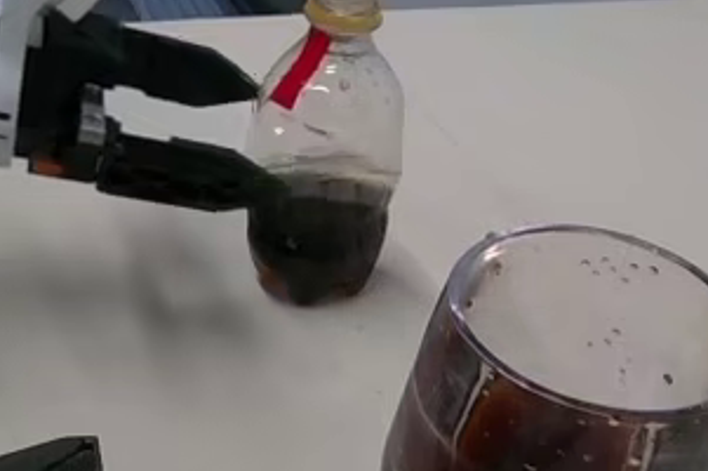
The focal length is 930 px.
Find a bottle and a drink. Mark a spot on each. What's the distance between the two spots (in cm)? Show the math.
Bottle: pixel (325, 128), depth ~ 38.6 cm
Drink: pixel (316, 241), depth ~ 42.2 cm
Difference across the image ~ 4.2 cm
Depth difference = 42.2 - 38.6 = 3.6 cm
Straight-line distance = sqrt(difference across the image**2 + depth difference**2) = sqrt(4.2**2 + 3.6**2) = 5.5 cm
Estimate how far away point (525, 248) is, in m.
0.194
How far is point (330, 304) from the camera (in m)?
0.464
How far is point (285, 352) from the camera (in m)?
0.434
